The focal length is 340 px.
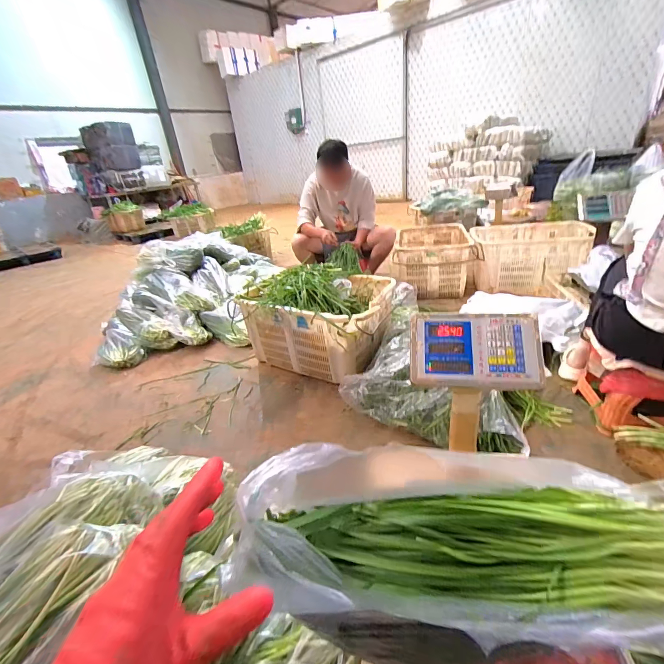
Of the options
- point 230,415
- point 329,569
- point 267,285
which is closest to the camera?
point 329,569

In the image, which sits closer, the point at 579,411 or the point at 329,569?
the point at 329,569

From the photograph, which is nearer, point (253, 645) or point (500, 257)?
point (253, 645)

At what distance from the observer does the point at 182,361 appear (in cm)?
174.1

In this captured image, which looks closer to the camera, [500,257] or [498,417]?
[498,417]

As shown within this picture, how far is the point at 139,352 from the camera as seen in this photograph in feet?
5.894

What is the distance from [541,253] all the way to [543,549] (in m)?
1.748

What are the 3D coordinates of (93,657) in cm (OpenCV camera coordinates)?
(-13.2, 18.0, 18.8)

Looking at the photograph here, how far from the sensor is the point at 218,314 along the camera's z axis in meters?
1.967

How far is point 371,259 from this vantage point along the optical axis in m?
2.245

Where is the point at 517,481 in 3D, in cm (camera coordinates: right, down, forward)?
(34.8, 28.1, 64.0)

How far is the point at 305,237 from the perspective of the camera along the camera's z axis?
2.144m

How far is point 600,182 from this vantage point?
220.2cm

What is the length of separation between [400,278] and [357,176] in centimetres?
67.7

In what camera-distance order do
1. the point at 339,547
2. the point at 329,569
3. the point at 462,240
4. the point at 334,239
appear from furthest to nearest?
the point at 462,240
the point at 334,239
the point at 339,547
the point at 329,569

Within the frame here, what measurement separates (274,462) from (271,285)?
1.401m

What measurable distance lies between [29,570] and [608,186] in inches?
120.00

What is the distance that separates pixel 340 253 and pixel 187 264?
0.963 m

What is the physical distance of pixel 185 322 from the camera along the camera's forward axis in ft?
6.063

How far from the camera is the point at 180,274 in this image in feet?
6.688

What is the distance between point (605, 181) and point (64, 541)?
3.019 m

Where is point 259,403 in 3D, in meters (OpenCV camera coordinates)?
(-0.295, 0.290, 1.385)

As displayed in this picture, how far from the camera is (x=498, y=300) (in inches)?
60.31
